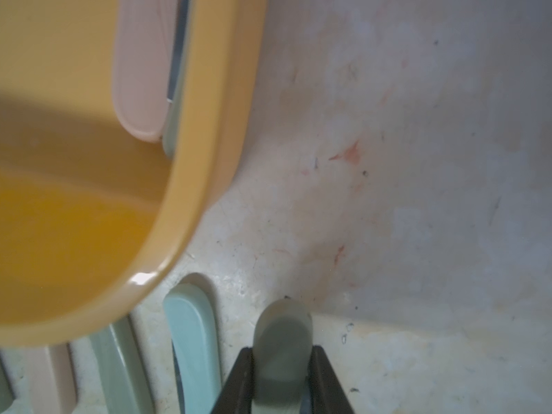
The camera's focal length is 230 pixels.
Need depth of the surface at (360, 110) from the camera. Use m. Digits only.
0.090

What's nearer the camera in this picture, the surface at (319, 203) or the surface at (26, 281)?
surface at (26, 281)

Need depth of the surface at (45, 42) from the camera. Use m. Digits only.
0.095

How far does the surface at (26, 281) sit from the surface at (319, 203) in m? Digits only.
0.096

Give me the range from the camera to the surface at (498, 17). Use m. Digits only.
0.079

What's the camera depth reading for the surface at (303, 282) in m? Digits only.
0.106

